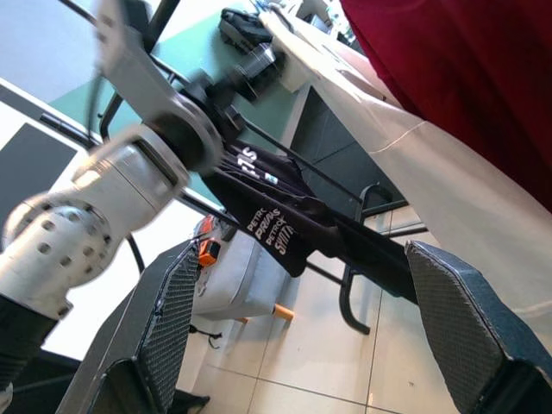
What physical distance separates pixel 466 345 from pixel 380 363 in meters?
1.023

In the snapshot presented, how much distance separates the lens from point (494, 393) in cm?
6.9

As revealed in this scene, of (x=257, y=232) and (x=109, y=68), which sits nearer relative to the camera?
(x=109, y=68)

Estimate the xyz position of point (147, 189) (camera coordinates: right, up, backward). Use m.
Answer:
(-0.078, 0.009, -0.211)

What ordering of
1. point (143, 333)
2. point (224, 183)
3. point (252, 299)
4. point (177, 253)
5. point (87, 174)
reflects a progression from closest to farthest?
1. point (143, 333)
2. point (177, 253)
3. point (87, 174)
4. point (224, 183)
5. point (252, 299)

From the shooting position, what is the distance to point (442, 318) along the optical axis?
87mm

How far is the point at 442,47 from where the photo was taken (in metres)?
0.339

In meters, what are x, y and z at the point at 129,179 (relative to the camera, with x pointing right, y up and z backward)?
(-0.086, 0.014, -0.203)

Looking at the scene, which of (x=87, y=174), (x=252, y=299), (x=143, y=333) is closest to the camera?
(x=143, y=333)

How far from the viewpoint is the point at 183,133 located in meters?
0.224

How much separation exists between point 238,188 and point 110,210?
0.413 meters

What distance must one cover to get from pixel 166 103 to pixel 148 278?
16.6 cm

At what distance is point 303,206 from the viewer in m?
0.659

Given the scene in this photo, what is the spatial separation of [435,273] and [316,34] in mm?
382

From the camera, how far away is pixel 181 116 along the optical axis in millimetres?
223

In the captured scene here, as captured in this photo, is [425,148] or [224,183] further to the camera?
[224,183]

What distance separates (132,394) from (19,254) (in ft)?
0.507

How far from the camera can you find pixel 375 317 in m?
1.068

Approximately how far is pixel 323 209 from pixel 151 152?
19.02 inches

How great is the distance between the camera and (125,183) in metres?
0.202

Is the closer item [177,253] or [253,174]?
[177,253]

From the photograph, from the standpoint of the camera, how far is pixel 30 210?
188 millimetres

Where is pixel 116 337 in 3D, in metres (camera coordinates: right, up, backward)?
(-0.032, -0.027, -0.069)
